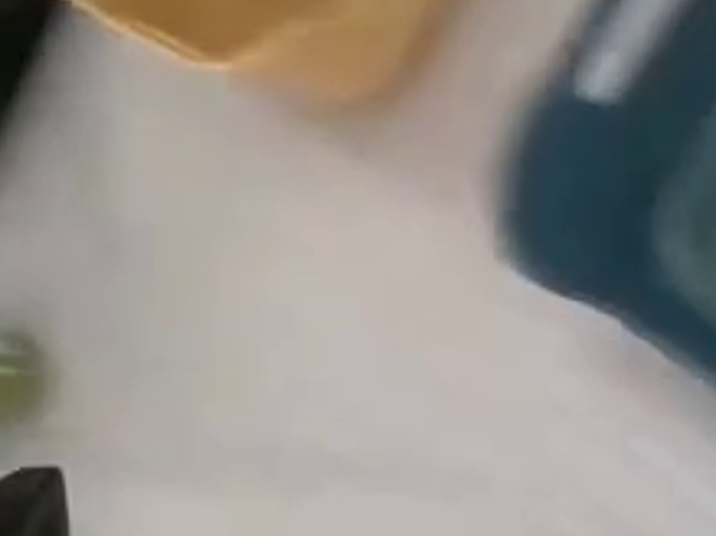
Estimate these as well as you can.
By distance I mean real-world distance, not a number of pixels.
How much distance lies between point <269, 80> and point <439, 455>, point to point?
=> ~141 mm
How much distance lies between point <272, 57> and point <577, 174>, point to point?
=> ~110 mm
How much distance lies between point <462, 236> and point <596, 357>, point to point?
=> ~67 mm
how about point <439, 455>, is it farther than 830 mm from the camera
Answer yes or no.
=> no
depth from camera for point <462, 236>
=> ~380 mm
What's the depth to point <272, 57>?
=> ~349 mm
